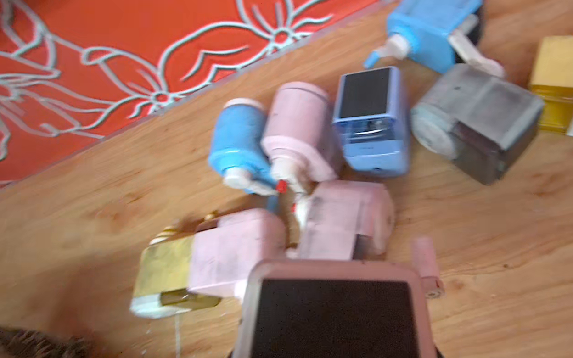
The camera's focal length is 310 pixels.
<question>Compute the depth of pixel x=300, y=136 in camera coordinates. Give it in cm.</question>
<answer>26.7 cm</answer>
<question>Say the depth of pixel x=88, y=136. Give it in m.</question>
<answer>0.614 m</answer>
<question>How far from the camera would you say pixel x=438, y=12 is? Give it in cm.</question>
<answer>27.0 cm</answer>
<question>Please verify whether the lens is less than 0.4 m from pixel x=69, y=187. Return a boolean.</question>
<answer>False</answer>
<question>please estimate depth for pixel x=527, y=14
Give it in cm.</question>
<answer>28.4 cm</answer>
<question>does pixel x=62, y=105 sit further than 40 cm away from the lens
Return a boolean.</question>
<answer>True</answer>
